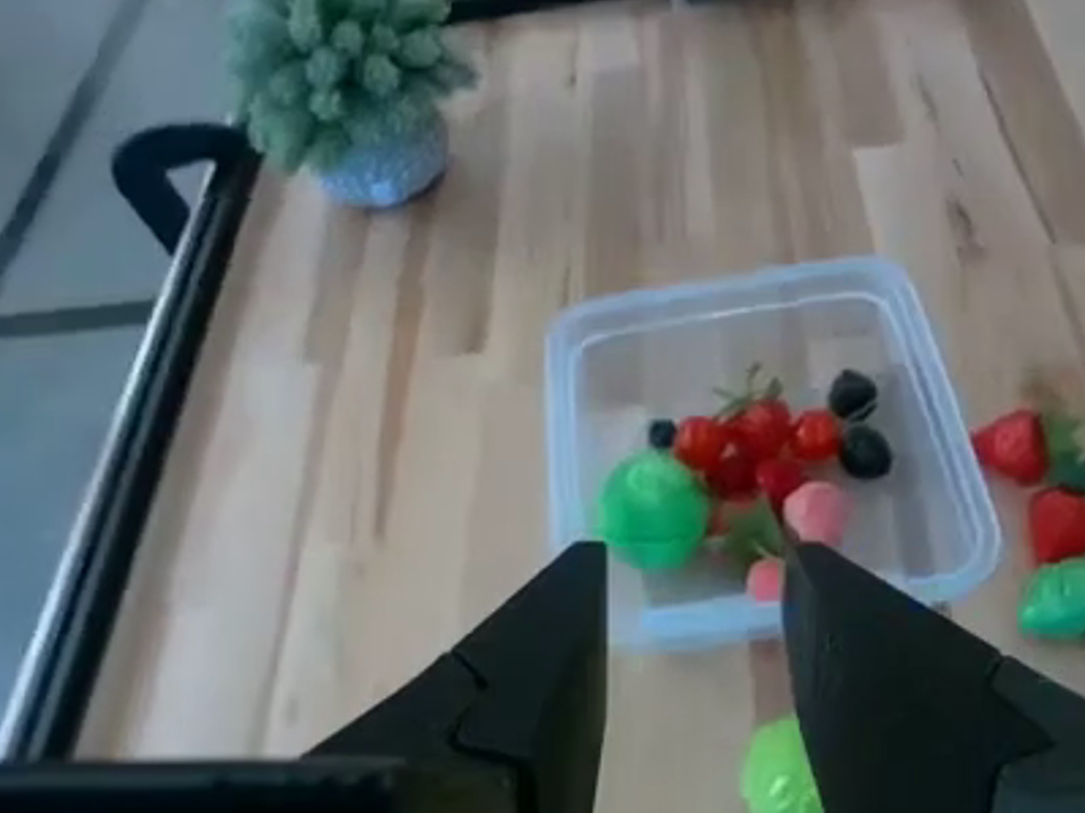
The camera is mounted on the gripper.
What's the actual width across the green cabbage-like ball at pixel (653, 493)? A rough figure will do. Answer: It's about 5 centimeters across.
